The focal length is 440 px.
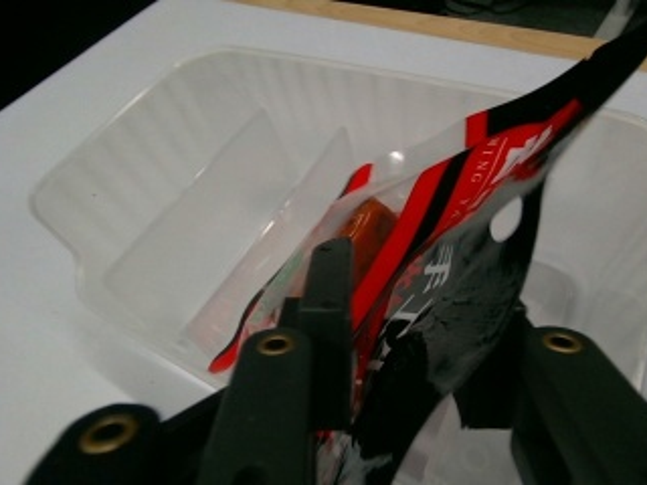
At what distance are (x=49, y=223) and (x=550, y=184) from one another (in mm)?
226

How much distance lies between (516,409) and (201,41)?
468 mm

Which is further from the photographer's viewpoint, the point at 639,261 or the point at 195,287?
the point at 195,287

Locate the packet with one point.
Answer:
(455, 263)

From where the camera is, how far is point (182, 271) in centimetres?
24.1

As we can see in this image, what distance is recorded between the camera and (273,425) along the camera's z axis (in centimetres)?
5.3

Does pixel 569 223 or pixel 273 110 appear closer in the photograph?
pixel 569 223

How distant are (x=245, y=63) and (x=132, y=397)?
0.623ft

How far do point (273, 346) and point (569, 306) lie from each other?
18.9cm

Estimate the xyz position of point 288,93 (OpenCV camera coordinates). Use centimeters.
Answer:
(-1.9, -8.4, 24.9)

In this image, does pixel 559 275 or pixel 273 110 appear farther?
pixel 273 110

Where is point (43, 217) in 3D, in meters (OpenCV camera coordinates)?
(-0.125, -0.011, 0.207)

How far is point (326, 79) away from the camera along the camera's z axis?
228mm

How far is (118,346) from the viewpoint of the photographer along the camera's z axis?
25.6 centimetres

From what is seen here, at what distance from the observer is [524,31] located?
35.9 cm

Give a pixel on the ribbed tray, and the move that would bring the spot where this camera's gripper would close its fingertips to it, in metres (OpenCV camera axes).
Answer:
(132, 182), offset (-0.117, -0.038, 0.126)

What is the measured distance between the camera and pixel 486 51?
0.341 m

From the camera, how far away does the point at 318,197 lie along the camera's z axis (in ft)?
0.733

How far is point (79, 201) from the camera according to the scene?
218 mm
